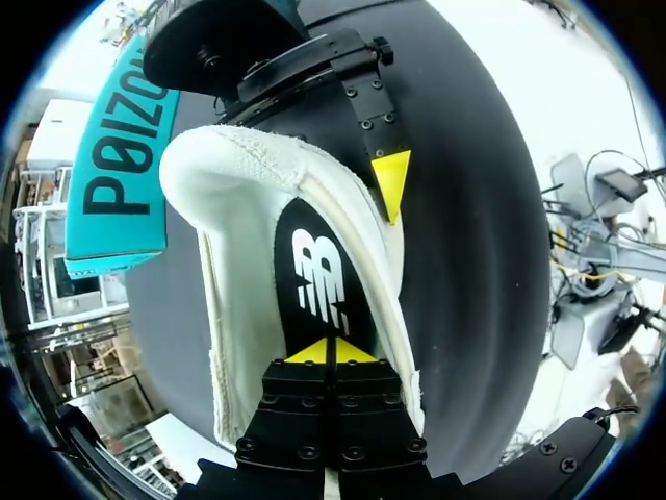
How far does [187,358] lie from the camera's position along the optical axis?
245 millimetres

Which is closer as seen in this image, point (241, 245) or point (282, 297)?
point (241, 245)

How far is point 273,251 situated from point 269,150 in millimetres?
75

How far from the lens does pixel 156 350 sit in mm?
297

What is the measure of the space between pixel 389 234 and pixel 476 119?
111mm

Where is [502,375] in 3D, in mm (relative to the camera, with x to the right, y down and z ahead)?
(129, 92, 112)

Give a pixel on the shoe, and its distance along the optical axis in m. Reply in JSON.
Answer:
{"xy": [239, 313], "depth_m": 0.099}

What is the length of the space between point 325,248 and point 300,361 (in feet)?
0.186

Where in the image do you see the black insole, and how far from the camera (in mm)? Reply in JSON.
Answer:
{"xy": [317, 281], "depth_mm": 118}

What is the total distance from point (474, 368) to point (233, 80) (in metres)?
0.251

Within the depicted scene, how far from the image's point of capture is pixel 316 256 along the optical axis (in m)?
0.115

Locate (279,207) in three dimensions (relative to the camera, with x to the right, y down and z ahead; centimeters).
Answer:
(-2.9, -2.5, 11.3)

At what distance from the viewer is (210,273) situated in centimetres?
8.6

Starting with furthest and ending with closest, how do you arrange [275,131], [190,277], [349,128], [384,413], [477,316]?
[190,277] > [275,131] > [349,128] > [477,316] > [384,413]

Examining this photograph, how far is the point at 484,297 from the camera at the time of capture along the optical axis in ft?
0.388

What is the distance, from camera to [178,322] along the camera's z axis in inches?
9.52

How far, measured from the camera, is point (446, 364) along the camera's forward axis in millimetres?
129

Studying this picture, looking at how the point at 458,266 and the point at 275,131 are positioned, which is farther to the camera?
the point at 275,131

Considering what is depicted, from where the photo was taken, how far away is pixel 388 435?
4.8 cm
